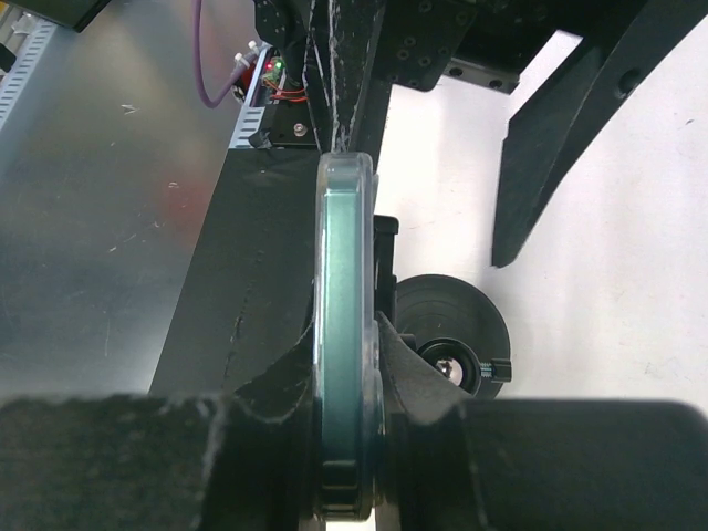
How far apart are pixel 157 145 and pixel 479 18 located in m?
0.42

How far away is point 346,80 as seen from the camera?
146mm

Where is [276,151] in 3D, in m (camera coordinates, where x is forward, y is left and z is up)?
(0.447, 0.082, 0.125)

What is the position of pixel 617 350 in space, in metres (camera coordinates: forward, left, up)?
(0.322, -0.197, -0.059)

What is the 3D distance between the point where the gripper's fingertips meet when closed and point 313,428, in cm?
7.3

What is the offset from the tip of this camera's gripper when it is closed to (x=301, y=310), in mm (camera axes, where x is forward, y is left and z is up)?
(228, 46, -16)

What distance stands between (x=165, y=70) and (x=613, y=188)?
519 mm

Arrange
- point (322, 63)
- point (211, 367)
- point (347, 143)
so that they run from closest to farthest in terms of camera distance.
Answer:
1. point (347, 143)
2. point (322, 63)
3. point (211, 367)

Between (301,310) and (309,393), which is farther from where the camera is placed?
(301,310)

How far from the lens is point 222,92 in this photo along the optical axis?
1.617 ft

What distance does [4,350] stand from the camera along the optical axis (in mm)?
421

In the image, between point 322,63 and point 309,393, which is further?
point 322,63

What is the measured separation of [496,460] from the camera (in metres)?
0.03

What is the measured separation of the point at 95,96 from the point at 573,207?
566 mm

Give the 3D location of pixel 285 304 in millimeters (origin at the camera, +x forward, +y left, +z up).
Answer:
(382, 61, -29)

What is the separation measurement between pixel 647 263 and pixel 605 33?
254 mm

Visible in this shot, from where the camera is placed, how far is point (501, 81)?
202 mm

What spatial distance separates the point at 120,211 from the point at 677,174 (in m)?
0.53

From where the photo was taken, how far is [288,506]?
6.0 cm

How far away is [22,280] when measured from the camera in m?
0.45

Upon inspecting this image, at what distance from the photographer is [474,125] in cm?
41.8

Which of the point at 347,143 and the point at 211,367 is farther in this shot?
the point at 211,367

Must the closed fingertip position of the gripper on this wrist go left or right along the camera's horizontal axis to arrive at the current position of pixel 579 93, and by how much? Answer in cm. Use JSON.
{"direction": "right", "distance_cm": 8.2}

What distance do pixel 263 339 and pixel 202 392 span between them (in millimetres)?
67

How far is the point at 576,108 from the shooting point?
0.503ft

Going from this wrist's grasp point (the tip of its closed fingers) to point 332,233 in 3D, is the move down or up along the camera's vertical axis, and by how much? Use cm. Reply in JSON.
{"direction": "up", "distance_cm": 2.5}

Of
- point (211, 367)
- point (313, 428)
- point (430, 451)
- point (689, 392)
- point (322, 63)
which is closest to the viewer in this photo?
point (430, 451)
